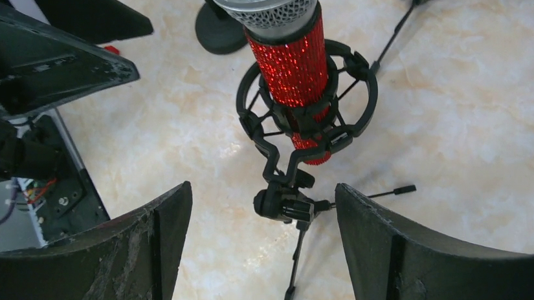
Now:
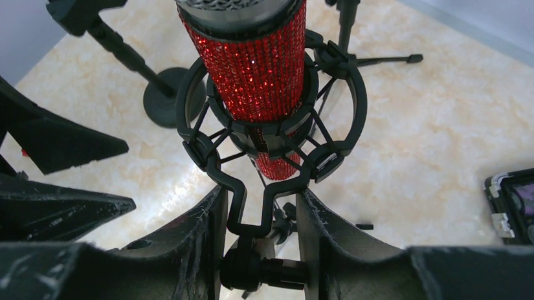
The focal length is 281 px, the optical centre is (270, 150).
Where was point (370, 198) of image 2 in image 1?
[434, 155]
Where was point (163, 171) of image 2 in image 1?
[205, 97]
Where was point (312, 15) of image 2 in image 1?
out of view
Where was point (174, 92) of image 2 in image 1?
[227, 15]
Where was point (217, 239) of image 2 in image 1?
on the gripper
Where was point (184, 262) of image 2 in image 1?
on the gripper
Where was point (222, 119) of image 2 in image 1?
moved
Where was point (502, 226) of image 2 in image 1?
out of view
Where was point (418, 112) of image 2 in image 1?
[523, 57]
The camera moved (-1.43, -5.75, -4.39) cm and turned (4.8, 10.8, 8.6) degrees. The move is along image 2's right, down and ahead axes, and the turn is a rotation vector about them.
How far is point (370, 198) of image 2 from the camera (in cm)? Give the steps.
Same point in image 1: (434, 155)
Lens distortion: small
Without the rotation = (434, 155) rotated by (-4.8, -10.8, -8.6) degrees = (370, 158)
Parallax in y = 158 - 198 = -40 px
Pixels from centre = 158 - 150 = 8 px
Depth = (focal length * move down - pixels from centre * move ahead) / parallax = (281 * (-5.75) - 8 * (-4.39)) / (-40) = (-1615.75 - (-35.12)) / (-40) = -1580.63 / (-40) = 39.5 cm
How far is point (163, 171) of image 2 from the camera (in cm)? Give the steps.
Same point in image 1: (205, 97)
Lens distortion: small
Without the rotation = (205, 97) rotated by (-4.8, -10.8, -8.6) degrees = (141, 133)
Parallax in y = 133 - 171 = -38 px
Pixels from centre = 133 - 150 = -17 px
Depth = (focal length * move down - pixels from centre * move ahead) / parallax = (281 * (-5.75) - (-17) * (-4.39)) / (-38) = (-1615.75 - 74.63) / (-38) = -1690.38 / (-38) = 44.5 cm
